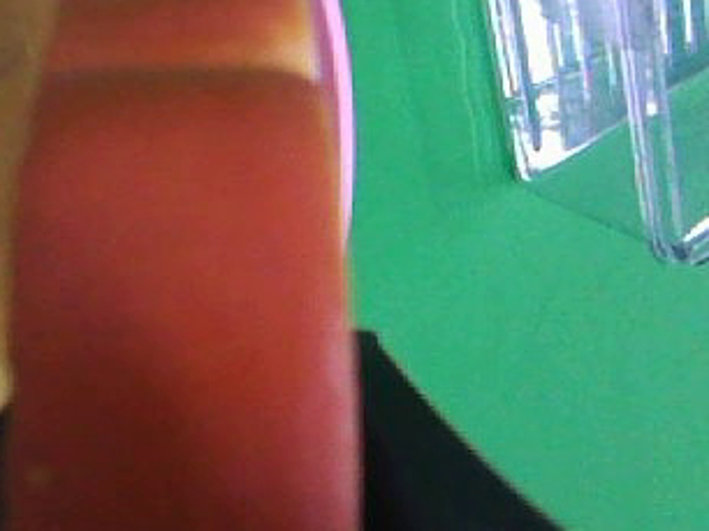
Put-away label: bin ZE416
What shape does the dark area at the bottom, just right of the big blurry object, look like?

It looks roughly like a triangle with a slanting right edge.

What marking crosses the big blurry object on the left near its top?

A darker line runs across it near the top.

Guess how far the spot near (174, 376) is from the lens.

roughly 6.2 centimeters

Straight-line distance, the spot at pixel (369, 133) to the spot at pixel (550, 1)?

roughly 5.6 centimeters

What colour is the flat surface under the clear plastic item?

Green

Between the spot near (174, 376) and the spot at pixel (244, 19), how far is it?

roughly 2.7 centimeters

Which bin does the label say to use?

Bin ZE416

